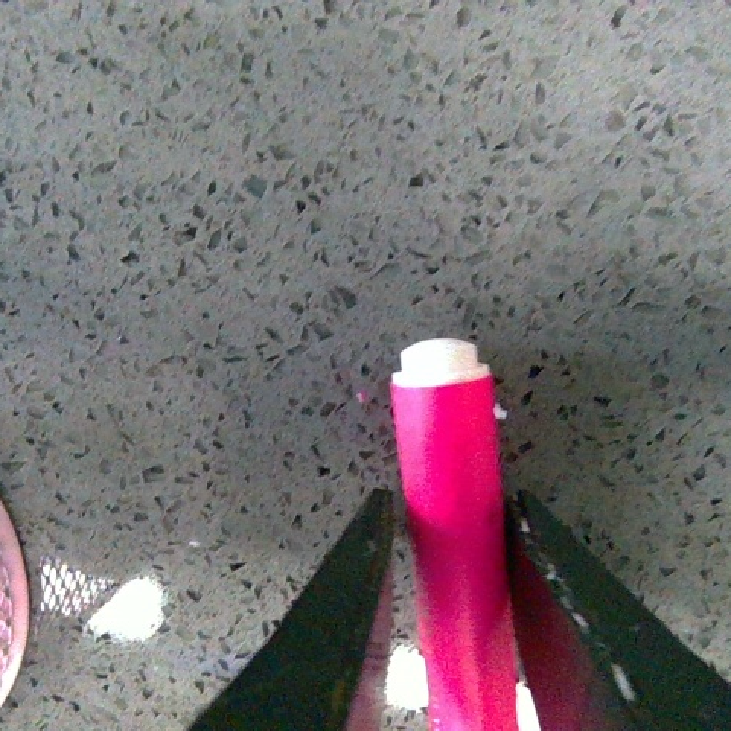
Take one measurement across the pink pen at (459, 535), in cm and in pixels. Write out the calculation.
True size ~ 1.4 cm
Edge pixels: (411, 540), (502, 532)
Apparent size = sqrt((502 - 411)**2 + (540 - 532)**2) = 91 px
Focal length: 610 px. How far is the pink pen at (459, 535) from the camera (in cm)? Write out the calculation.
Depth = focal length * true size / apparent size = 610 * 1.4 / 91 = 9.4 cm
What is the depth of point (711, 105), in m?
0.093
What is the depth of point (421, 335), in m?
0.102
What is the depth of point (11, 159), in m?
0.107
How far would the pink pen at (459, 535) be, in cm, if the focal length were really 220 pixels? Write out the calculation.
Depth = focal length * true size / apparent size = 220 * 1.4 / 91 = 3.4 cm
